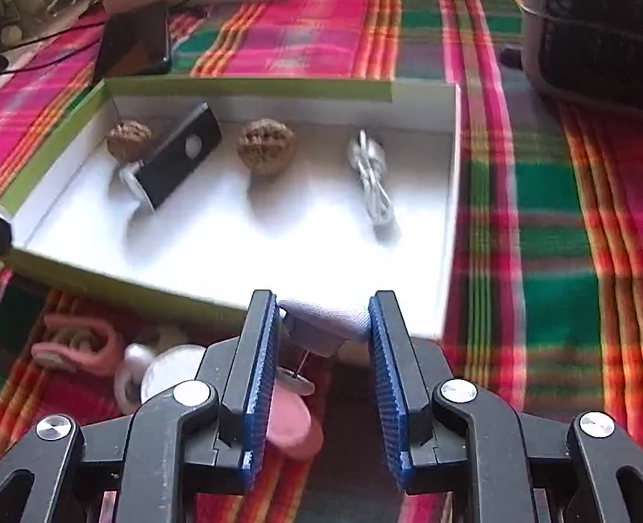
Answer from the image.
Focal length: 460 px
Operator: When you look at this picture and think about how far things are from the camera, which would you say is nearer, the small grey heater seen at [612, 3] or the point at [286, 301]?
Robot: point at [286, 301]
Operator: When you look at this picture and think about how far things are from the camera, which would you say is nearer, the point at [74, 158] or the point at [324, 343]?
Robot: point at [324, 343]
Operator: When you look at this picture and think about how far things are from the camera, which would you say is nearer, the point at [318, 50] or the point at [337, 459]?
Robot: point at [337, 459]
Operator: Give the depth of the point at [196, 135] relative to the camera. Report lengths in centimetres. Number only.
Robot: 25.4
